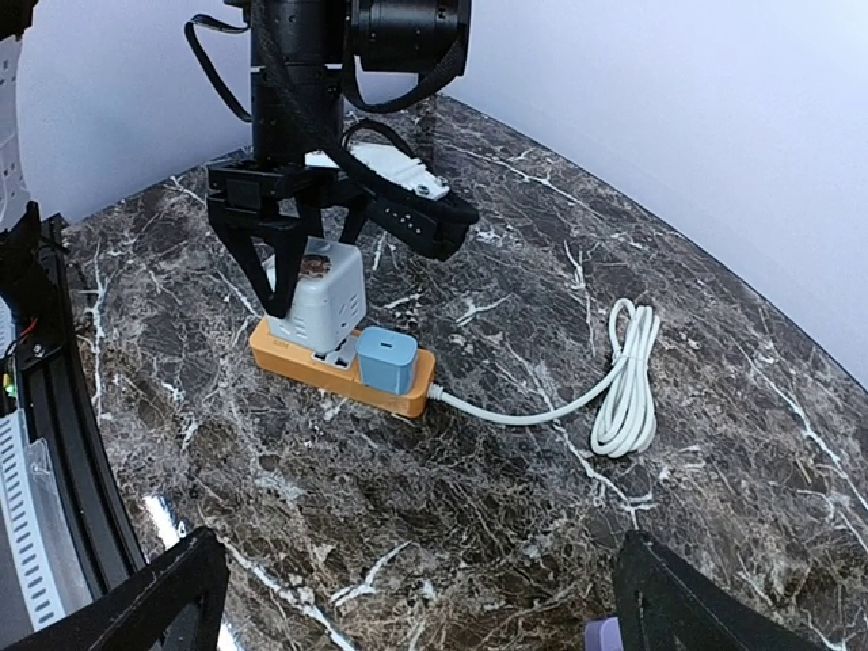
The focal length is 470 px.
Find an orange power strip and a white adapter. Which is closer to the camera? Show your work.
Orange power strip: pixel (275, 356), depth ≈ 37.6 cm
White adapter: pixel (330, 305), depth ≈ 29.2 cm
Depths: 29.2 < 37.6
Closer: white adapter
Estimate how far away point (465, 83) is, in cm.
79.7
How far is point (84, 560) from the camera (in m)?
0.270
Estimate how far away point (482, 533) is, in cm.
31.6
